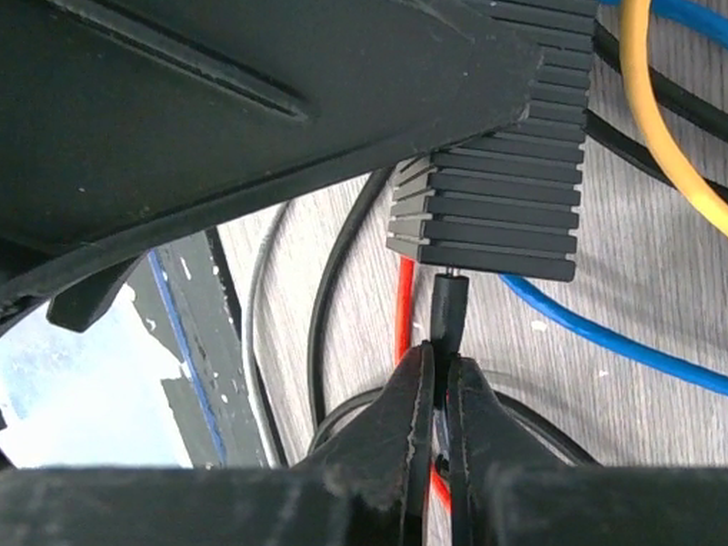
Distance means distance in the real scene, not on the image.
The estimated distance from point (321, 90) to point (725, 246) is 14.3 cm.
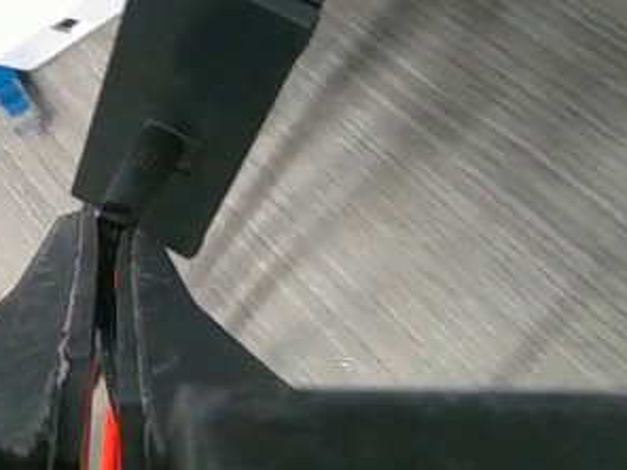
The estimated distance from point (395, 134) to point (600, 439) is 22.8 cm.
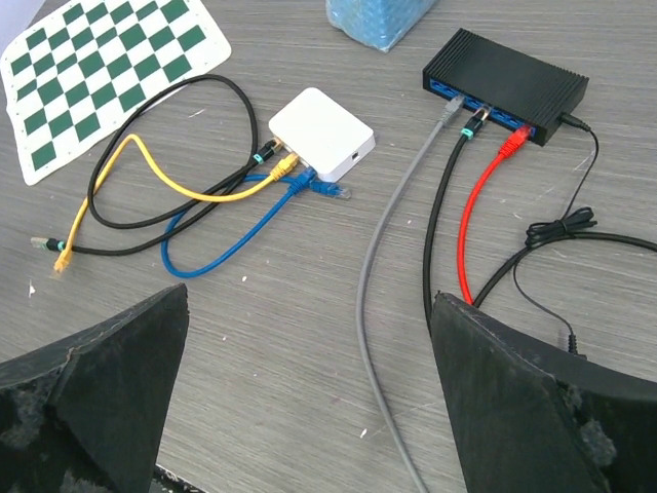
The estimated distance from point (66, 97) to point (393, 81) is 47.8 cm.
